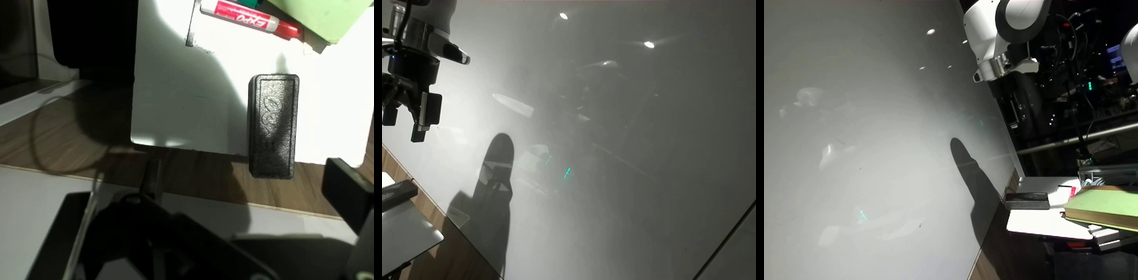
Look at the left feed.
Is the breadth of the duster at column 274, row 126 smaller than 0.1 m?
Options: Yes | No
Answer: Yes
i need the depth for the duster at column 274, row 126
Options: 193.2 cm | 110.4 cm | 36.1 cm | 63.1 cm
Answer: 36.1 cm
